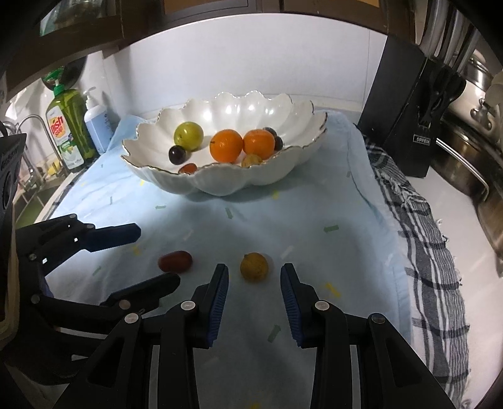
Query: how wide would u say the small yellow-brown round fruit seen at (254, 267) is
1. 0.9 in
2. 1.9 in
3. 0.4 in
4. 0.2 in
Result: 1.
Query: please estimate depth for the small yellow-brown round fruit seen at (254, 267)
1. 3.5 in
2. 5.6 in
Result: 2.
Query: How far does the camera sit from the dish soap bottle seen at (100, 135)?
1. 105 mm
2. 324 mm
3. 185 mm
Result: 2.
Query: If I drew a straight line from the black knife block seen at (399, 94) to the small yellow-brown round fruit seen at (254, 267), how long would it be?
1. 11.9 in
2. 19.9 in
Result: 1.
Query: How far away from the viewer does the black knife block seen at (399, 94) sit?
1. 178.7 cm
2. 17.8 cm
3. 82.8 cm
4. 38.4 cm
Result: 2.
